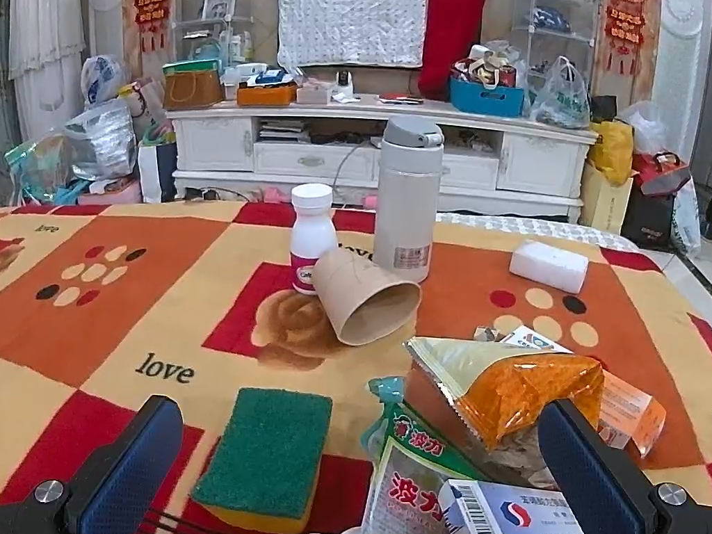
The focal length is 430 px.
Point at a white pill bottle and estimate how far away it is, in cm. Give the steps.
Location: (311, 235)
Opposite edges: (313, 183), (313, 293)
Span in pixels = 293 - 183 = 110 px
Real span: about 10.7 cm
Distance from the camera = focal length * real span / span in pixels = 430 * 10.7 / 110 = 41.8 cm
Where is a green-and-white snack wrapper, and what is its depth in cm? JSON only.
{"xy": [407, 499], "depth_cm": 19.6}
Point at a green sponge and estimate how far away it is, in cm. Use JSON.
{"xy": [266, 461], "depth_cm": 24.0}
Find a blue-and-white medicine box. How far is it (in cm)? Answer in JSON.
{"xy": [513, 519], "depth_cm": 17.4}
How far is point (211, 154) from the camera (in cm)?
184.3
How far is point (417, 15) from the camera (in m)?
1.722
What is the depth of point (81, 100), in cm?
188.2
